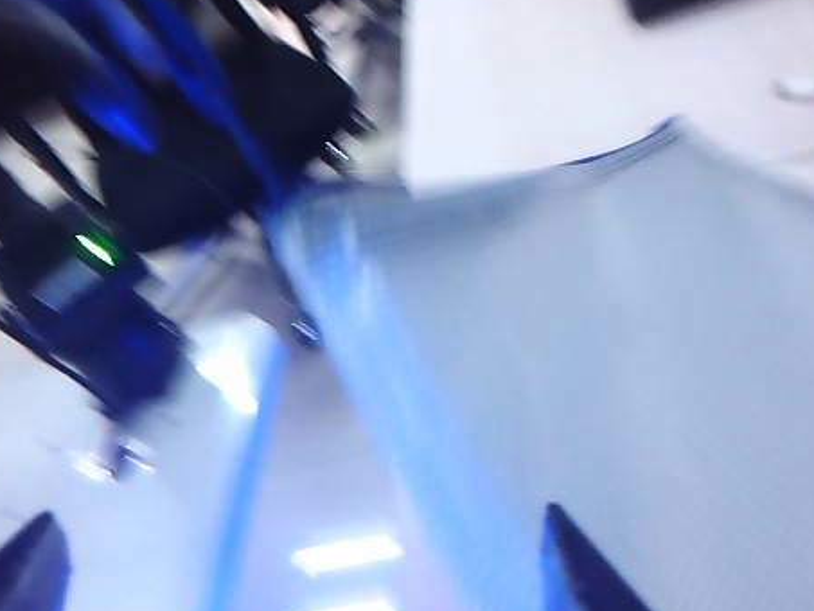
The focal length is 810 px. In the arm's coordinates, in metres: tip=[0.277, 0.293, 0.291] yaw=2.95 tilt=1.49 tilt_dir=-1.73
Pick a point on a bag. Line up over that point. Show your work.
Bag: pixel (667, 367)
Going straight down, the gripper lands: below the image
Offset right in the image ~ 0.057 m
Offset up in the image ~ 0.221 m
Image right, in the arm's axes = (cos(yaw), sin(yaw)) = (cos(2.95), sin(2.95)) = (-0.982, 0.190)
Image up, in the arm's axes = (-sin(yaw), cos(yaw)) = (-0.190, -0.982)
Move = offset right * image right + offset up * image up = 0.057 * (-0.982, 0.190) + 0.221 * (-0.190, -0.982) = (-0.098, -0.206) m
Target = tip + move = (0.277, 0.293) + (-0.098, -0.206) = (0.179, 0.087) m
Distance to move = sqrt((-0.098)**2 + (-0.206)**2) = 0.228 m
Lined up before the move (within 0.02 m)? 0.228 >= 0.02, so no
